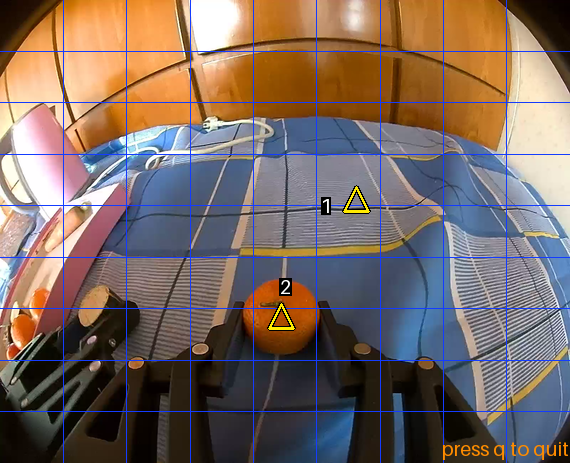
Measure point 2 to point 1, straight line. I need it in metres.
0.147 meters
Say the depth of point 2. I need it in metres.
0.096 meters
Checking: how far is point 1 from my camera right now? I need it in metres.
0.197 meters
